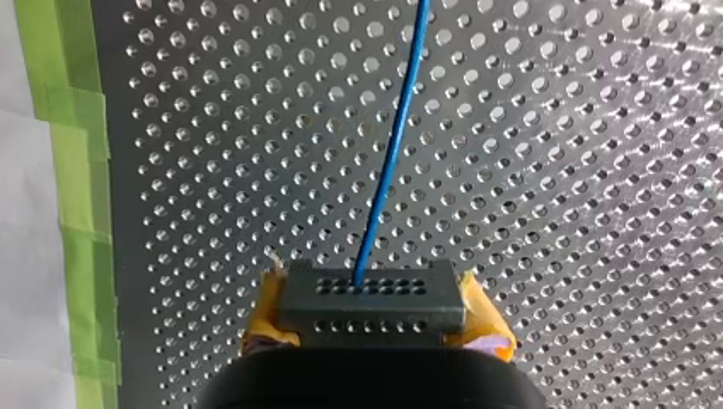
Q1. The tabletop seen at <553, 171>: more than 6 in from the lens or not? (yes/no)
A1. Yes

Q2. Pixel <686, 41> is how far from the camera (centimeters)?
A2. ~28.6 cm

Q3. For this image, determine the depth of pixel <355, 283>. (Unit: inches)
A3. ~4.8 in

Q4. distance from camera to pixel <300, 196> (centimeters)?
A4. ~35.2 cm

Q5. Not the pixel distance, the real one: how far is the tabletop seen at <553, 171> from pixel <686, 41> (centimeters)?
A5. ~9.9 cm

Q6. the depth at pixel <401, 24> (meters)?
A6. ~0.298 m

